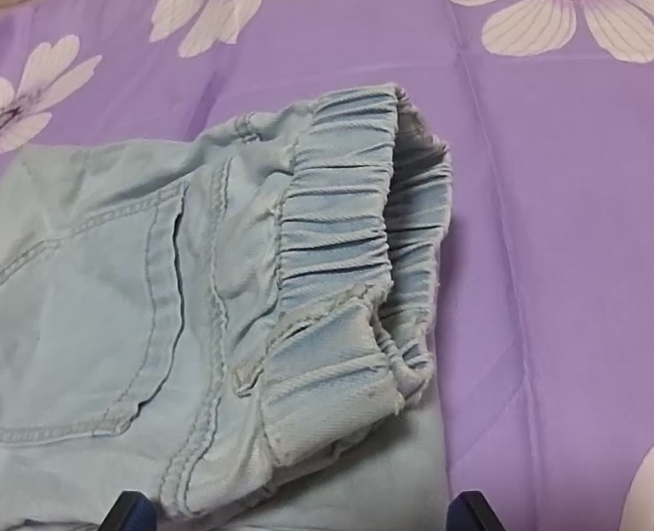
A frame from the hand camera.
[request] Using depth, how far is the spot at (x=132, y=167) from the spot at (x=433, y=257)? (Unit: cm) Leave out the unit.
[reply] 14.1
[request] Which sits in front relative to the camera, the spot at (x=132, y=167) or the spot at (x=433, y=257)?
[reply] spot at (x=433, y=257)
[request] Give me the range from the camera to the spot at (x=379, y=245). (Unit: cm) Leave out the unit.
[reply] 12.9
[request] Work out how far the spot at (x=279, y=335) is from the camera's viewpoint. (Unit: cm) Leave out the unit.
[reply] 12.3
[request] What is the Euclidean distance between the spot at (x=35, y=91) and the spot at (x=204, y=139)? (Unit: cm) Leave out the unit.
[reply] 45.8
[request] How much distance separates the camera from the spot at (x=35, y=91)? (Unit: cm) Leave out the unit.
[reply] 52.3
